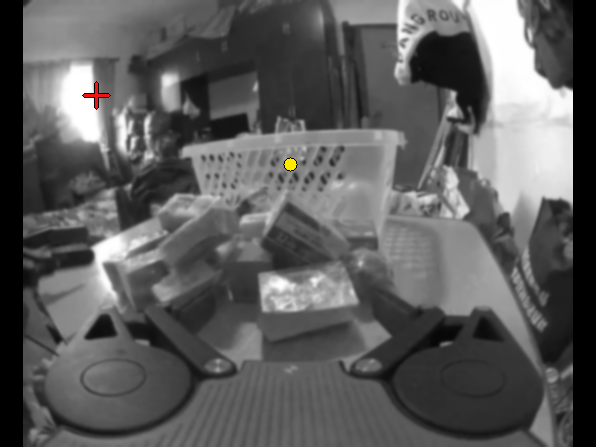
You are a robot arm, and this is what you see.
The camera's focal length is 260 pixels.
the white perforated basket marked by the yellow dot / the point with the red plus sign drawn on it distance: 395 cm
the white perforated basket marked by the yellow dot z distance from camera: 25 cm
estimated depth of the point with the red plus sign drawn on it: 239 cm
